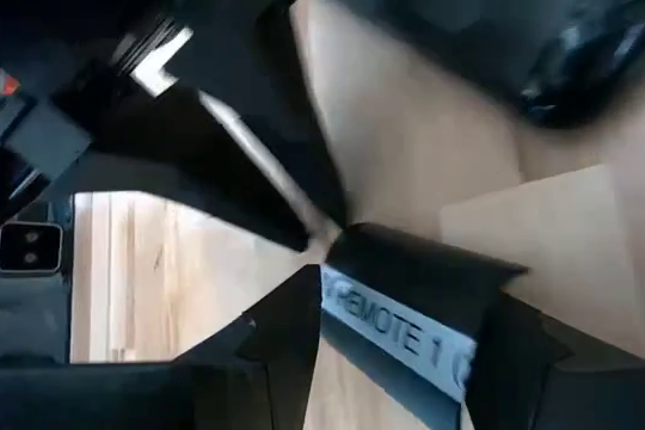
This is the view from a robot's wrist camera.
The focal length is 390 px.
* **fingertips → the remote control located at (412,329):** 2 cm
